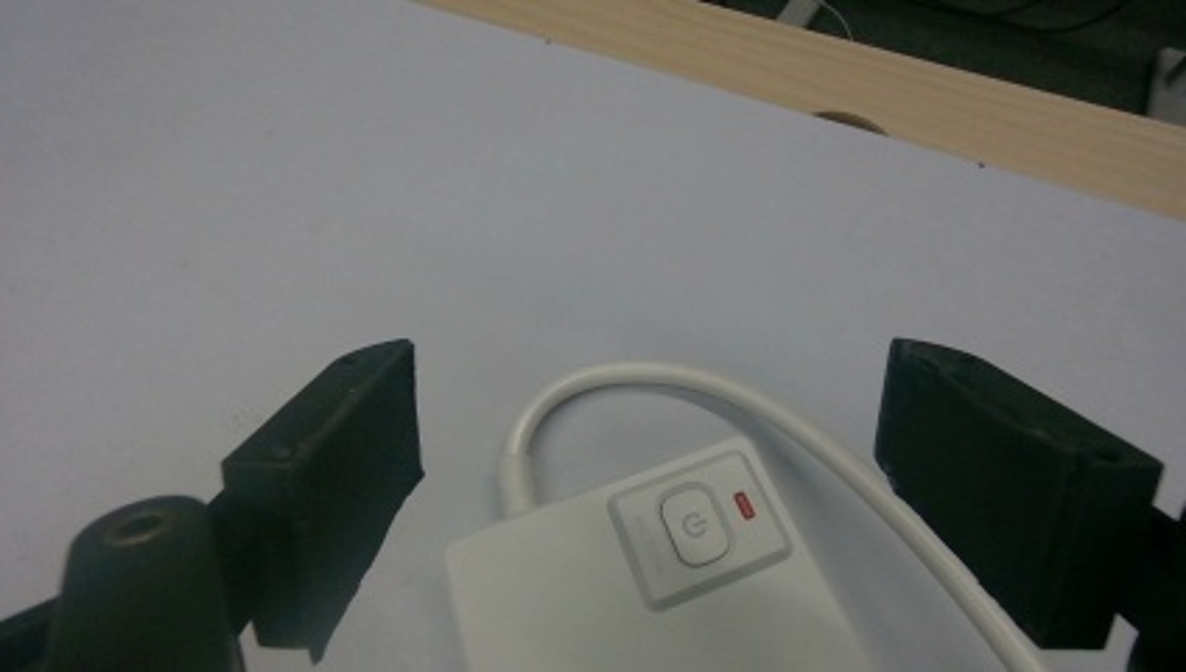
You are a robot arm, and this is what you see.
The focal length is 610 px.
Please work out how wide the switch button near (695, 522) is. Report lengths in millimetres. The switch button near (695, 522): about 13 mm.
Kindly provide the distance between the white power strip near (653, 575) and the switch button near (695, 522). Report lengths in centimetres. roughly 1.6 cm
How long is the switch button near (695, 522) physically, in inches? 0.7 in, roughly.
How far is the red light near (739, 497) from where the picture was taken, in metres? I'd say 0.150 m.
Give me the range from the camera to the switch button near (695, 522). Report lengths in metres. It's roughly 0.147 m from the lens.
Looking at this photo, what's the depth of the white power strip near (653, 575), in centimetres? It's roughly 14.1 cm from the lens.
